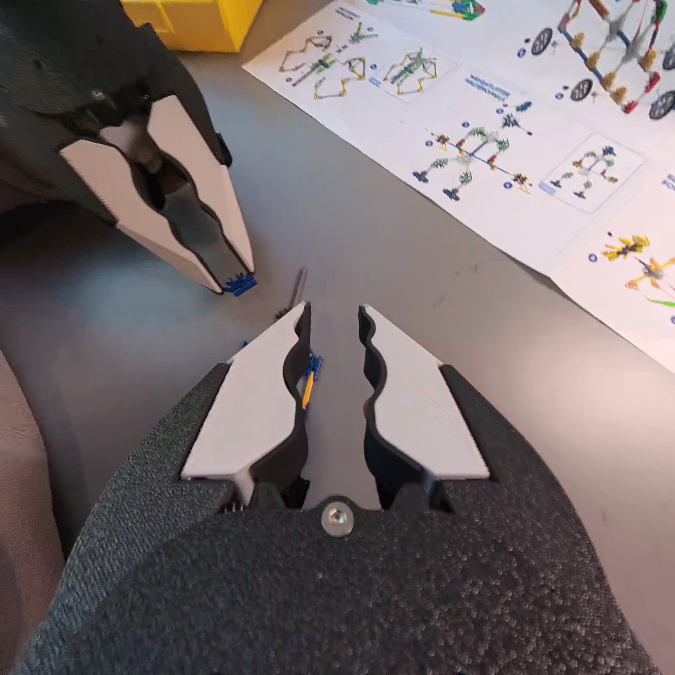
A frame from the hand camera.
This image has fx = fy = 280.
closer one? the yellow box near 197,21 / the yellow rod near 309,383 I'd say the yellow rod.
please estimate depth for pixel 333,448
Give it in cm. It's about 18 cm away.
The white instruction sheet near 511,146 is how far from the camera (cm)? Somewhere near 24 cm.
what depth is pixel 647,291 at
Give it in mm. Roughly 192 mm from the viewpoint.
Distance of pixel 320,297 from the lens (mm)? That's 217 mm.
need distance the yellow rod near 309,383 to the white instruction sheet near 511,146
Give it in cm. It's about 26 cm.
